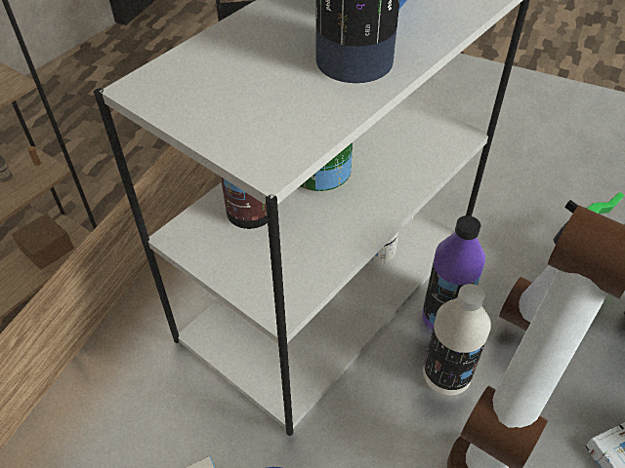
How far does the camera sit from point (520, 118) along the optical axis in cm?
126.0

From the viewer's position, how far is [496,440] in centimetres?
67.9

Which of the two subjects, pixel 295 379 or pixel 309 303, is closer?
pixel 309 303

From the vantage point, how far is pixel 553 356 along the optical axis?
635 mm

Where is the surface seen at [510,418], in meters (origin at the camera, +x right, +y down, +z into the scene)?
(0.208, 0.195, 0.673)

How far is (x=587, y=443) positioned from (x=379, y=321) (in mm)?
315

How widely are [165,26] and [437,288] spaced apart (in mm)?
2506

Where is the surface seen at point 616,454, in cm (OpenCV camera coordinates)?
(37.5, 27.3, 78.9)

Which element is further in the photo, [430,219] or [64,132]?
[64,132]

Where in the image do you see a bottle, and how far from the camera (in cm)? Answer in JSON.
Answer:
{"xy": [454, 266], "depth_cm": 82.6}

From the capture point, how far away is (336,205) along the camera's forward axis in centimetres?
79.7

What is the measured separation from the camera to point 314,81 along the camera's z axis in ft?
1.993

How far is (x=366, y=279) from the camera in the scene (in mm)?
989

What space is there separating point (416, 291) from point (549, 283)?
30.0 centimetres

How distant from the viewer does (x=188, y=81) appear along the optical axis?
0.609 m

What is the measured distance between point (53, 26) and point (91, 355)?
225.6 centimetres

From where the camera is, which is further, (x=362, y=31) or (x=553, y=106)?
(x=553, y=106)

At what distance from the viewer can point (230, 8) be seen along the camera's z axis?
6.490ft
